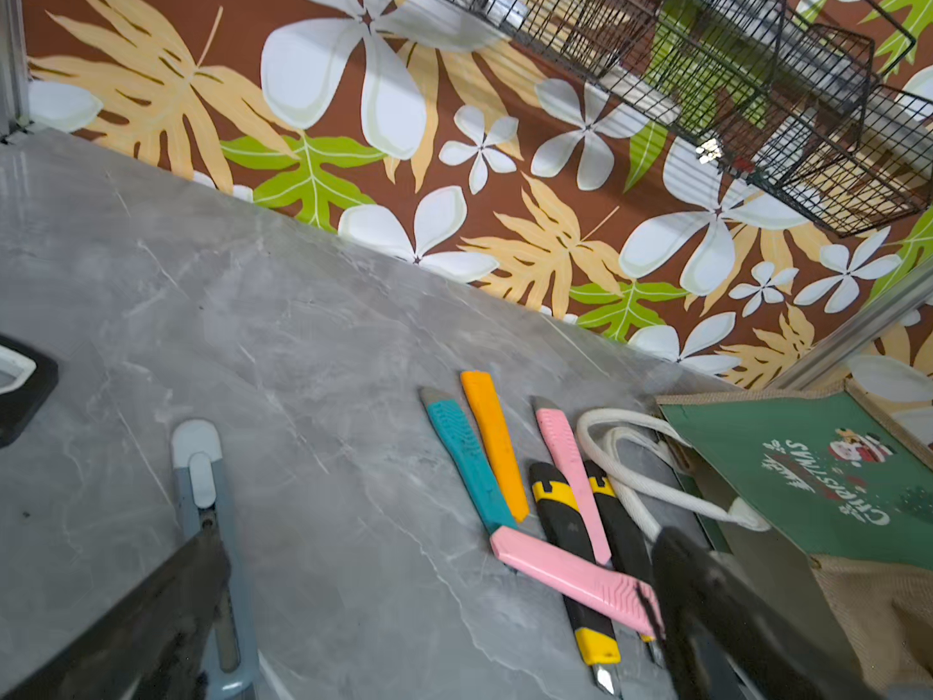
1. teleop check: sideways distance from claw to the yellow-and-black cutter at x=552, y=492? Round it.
10 cm to the right
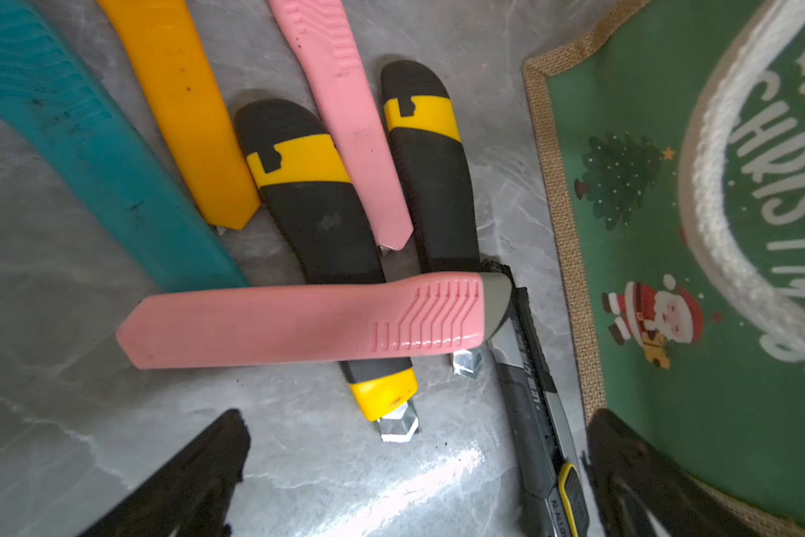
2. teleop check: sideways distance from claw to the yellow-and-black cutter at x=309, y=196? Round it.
5 cm to the left
